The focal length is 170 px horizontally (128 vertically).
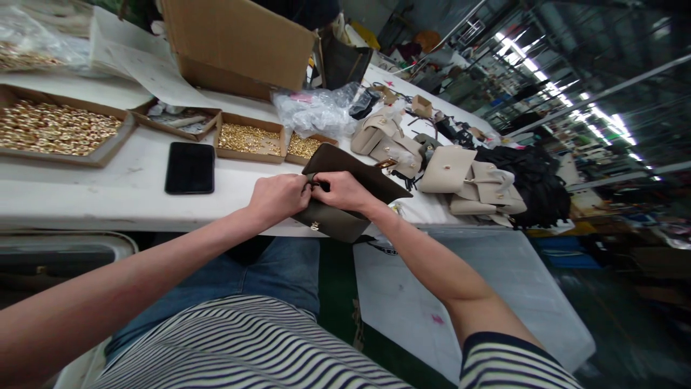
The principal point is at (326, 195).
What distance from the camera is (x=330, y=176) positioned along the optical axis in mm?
326

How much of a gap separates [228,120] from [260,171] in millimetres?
209

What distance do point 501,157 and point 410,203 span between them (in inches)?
28.00

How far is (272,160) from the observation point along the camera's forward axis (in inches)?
17.82

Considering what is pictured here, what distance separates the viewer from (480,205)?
65.1 cm

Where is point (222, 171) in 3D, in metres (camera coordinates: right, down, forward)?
(-0.246, -0.077, 0.402)

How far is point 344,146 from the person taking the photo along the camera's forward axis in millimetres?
640

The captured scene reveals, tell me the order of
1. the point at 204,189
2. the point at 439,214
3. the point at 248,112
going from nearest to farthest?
1. the point at 204,189
2. the point at 248,112
3. the point at 439,214

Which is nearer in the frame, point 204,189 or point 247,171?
point 204,189

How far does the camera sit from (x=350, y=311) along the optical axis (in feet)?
3.679

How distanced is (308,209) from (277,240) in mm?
290

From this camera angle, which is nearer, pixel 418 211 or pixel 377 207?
pixel 377 207

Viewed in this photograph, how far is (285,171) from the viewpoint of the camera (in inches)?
18.88

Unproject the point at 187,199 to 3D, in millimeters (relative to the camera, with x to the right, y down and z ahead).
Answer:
(-279, 10, 342)

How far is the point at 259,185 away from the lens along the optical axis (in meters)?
0.290

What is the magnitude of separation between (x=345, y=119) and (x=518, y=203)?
0.829 m

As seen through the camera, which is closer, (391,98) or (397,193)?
(397,193)

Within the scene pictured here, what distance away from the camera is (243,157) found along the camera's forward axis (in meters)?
0.424

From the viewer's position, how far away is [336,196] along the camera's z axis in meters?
0.311

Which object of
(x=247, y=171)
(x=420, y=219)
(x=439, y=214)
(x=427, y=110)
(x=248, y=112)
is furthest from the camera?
(x=427, y=110)

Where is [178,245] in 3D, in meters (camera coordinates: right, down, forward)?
(-0.184, 0.082, 0.211)

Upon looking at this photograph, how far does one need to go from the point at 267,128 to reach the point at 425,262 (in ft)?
1.870

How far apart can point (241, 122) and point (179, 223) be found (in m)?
0.376
